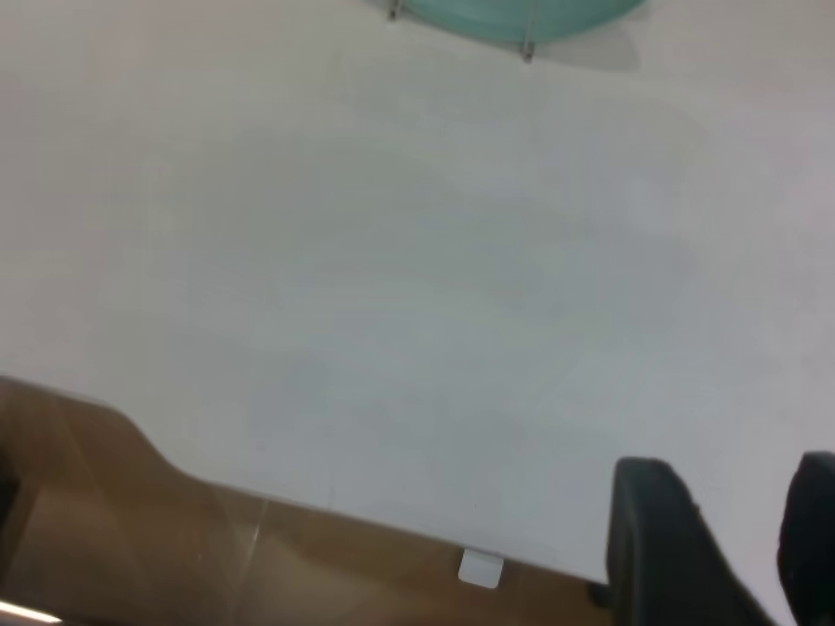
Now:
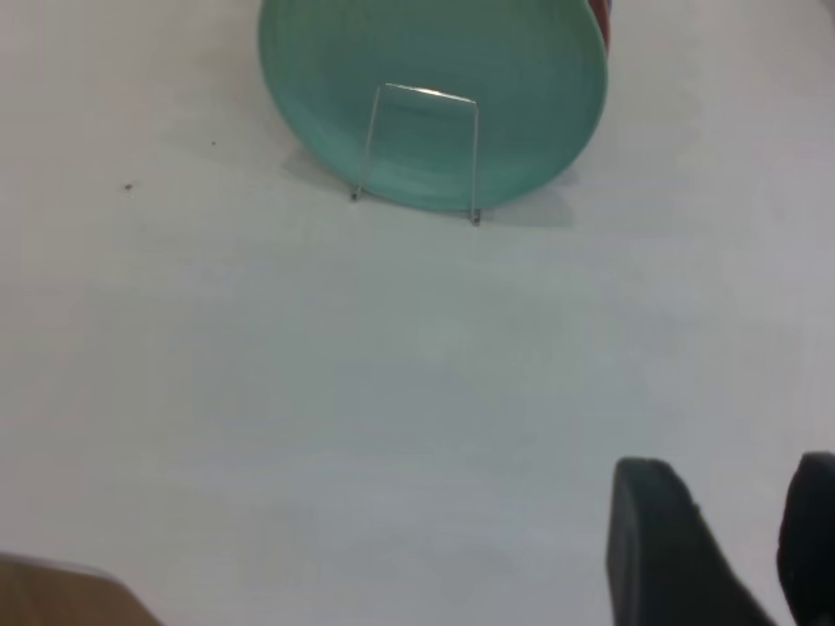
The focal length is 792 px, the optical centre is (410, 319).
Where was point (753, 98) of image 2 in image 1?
out of view
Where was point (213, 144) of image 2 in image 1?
out of view
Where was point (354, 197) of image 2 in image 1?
[392, 15]
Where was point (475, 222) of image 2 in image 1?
[527, 57]
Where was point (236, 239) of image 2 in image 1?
[259, 54]
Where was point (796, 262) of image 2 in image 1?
out of view
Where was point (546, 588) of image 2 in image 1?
[553, 460]
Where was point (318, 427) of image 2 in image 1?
[336, 275]
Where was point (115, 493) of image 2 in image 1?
[122, 323]
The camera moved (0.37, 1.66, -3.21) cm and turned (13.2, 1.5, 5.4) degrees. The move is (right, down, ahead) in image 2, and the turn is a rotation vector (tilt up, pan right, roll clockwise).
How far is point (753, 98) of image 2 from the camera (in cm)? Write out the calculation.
Match in image 1: out of view, so can't triangulate
Depth ≈ 62.4 cm
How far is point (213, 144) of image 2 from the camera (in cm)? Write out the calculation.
Match in image 1: out of view, so can't triangulate
Depth ≈ 56.5 cm
